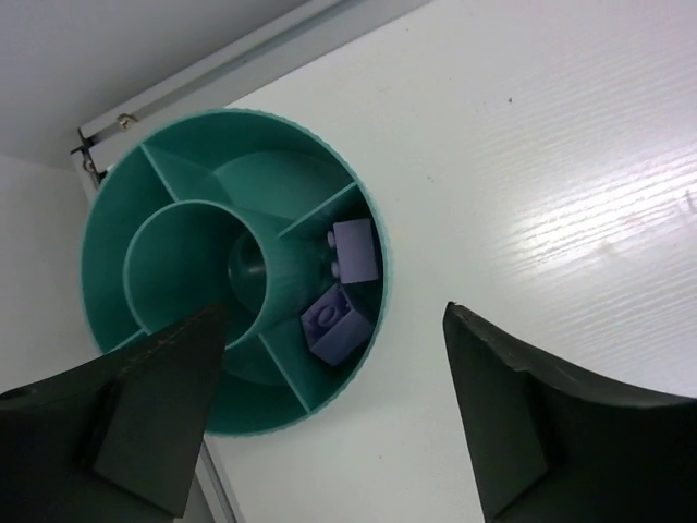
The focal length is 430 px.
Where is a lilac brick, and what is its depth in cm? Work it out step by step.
Position in the image: (334, 326)
Opposite edges: (309, 349), (356, 307)
Span in the image = √((356 − 309)² + (349 − 307)²) = 63 px
True span ≈ 3.3 cm
Distance = focal length × true span ÷ span in the image = 430 × 3.3 ÷ 63 = 22.5 cm
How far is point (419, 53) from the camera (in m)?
0.268
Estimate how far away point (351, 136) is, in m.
0.277
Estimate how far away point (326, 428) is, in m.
0.283
